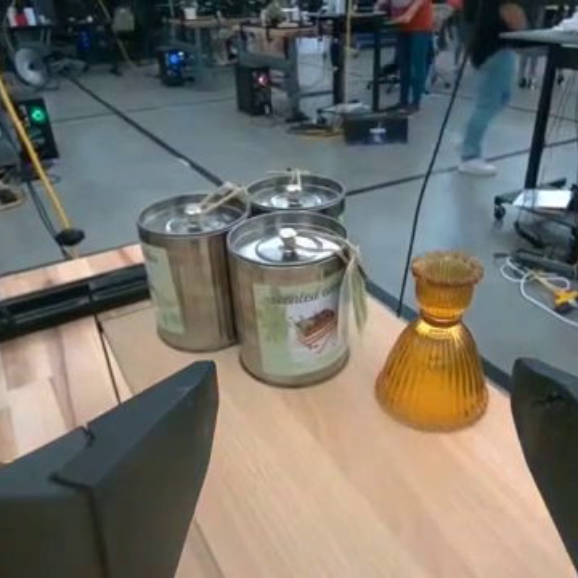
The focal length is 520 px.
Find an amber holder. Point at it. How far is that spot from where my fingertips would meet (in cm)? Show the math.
Where the fingertips would meet: pixel (369, 381), depth ~ 10.9 cm
Amber holder: pixel (435, 344), depth ~ 30.0 cm
Forward = object depth - fingertip depth = 30.0 - 10.9 = 19.1 cm
Right of the fingertips ~ 5.7 cm
Down from the fingertips ~ 1.2 cm
Straight-line distance = sqrt(forward**2 + right**2 + down**2) = sqrt(19.1**2 + 5.7**2 + 1.2**2) = 20.0 cm
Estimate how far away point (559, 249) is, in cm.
257.7
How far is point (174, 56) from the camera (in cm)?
623.2
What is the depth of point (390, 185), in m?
3.60
